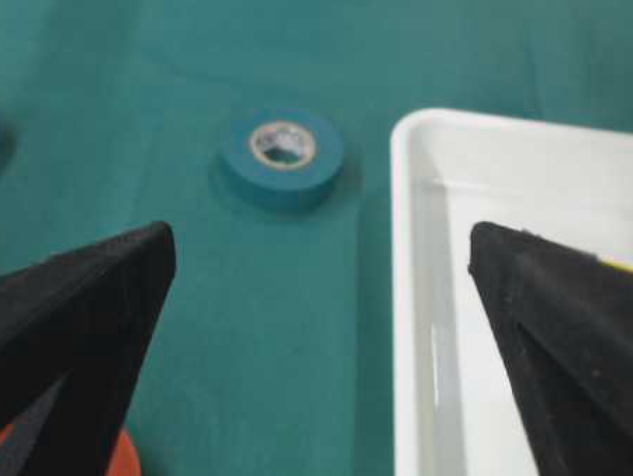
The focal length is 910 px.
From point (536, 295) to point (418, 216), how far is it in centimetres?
38.5

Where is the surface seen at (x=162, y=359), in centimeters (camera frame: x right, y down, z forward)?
(-7.3, 5.7, 43.4)

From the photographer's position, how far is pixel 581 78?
0.623 meters

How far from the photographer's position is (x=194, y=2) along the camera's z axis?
0.615 metres

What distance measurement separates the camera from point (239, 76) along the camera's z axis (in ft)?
1.881

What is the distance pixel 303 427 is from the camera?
421 millimetres

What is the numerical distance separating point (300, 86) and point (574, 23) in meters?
0.229

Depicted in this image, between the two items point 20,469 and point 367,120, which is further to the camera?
point 367,120

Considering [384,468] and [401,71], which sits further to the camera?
[401,71]

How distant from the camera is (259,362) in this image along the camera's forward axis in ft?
1.446

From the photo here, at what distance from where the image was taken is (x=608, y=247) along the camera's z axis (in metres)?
0.524

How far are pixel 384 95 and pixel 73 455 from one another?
0.481m

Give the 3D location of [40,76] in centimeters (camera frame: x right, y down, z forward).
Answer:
(-16.5, -9.6, 54.7)

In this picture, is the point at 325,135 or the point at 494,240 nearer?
the point at 494,240

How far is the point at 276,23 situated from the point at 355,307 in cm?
23.5

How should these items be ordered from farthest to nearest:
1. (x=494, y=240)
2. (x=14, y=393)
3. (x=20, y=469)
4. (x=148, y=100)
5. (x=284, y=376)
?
(x=148, y=100)
(x=284, y=376)
(x=494, y=240)
(x=20, y=469)
(x=14, y=393)

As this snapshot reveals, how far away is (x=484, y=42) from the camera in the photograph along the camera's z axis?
633 mm

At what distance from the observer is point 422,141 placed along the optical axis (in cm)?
51.5

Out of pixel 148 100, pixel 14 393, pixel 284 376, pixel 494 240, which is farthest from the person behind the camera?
pixel 148 100

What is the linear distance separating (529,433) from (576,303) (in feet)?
0.100

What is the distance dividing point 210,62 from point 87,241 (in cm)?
16.2

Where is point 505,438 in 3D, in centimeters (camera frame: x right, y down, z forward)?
(9.0, 9.5, 43.3)

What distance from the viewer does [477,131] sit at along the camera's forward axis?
0.517 m
